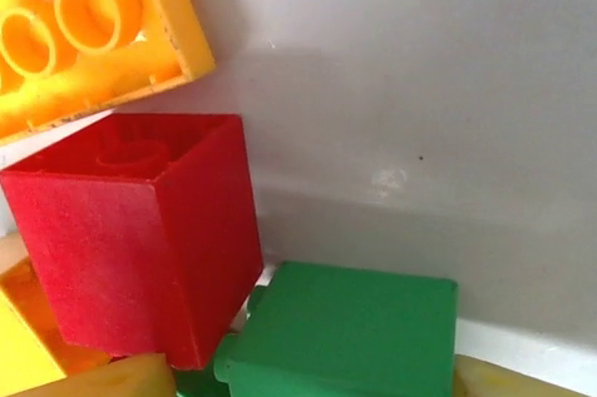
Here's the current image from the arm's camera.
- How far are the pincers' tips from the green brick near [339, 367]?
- 1.3 centimeters
